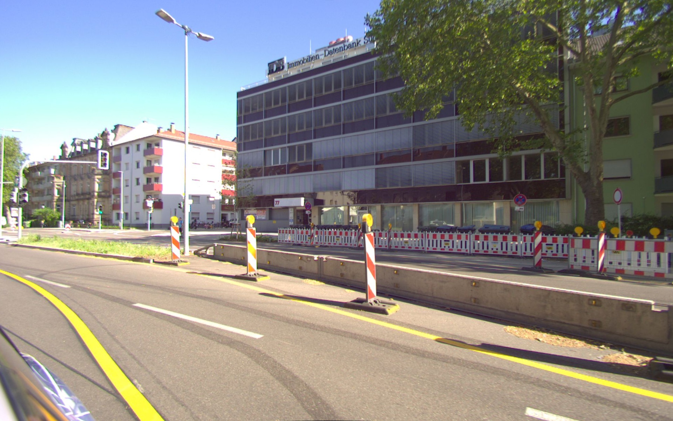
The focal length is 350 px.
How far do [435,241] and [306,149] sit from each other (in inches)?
951

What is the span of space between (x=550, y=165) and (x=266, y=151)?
92.5 ft

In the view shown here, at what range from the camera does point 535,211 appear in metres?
25.7

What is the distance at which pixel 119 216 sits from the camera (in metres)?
60.6

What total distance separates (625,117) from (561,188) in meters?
5.68

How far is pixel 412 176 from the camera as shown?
2999cm

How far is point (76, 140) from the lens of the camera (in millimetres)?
76335

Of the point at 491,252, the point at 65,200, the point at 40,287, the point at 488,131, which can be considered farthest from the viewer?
the point at 65,200

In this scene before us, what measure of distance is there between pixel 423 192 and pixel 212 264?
2210 centimetres

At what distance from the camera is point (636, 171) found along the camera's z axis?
22127 millimetres

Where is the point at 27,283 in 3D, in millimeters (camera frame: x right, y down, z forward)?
(-7548, 1785, 8681)

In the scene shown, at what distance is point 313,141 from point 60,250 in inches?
951

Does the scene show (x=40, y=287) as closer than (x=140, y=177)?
Yes

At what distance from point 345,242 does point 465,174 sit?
15304 millimetres

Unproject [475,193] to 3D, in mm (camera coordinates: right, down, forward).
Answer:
(11214, -1186, 27215)

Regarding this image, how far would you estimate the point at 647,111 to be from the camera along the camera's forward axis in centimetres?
2193

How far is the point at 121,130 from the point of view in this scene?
6587 cm

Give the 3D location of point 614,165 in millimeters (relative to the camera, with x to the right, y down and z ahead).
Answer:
(18476, -2756, 22779)

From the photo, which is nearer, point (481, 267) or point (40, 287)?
point (40, 287)

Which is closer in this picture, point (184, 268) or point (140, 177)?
point (184, 268)

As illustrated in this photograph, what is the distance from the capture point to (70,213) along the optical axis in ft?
239

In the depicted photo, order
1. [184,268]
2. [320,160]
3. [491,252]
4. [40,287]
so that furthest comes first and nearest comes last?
1. [320,160]
2. [491,252]
3. [184,268]
4. [40,287]

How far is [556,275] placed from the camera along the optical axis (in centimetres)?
957
